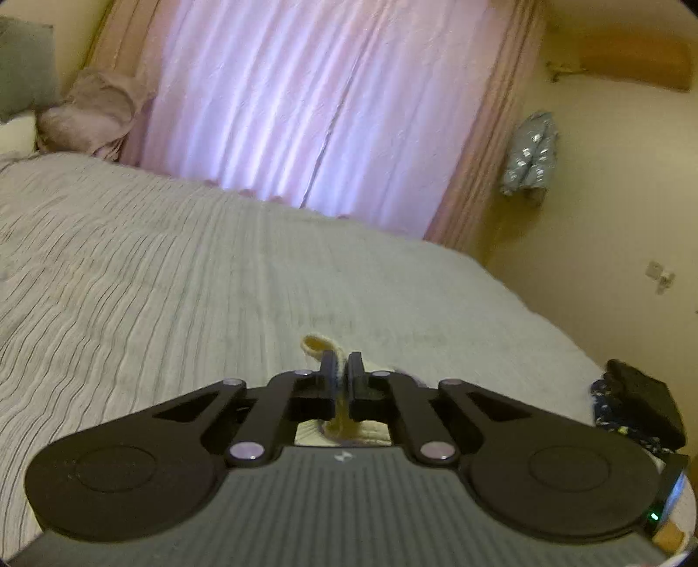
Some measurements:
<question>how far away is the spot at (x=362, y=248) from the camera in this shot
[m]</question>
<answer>~0.99 metres</answer>
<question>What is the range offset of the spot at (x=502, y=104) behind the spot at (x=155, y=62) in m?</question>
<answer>~0.57 metres</answer>
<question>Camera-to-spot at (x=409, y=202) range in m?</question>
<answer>~1.84 metres</answer>
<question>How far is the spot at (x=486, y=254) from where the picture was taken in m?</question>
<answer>~2.13 metres</answer>
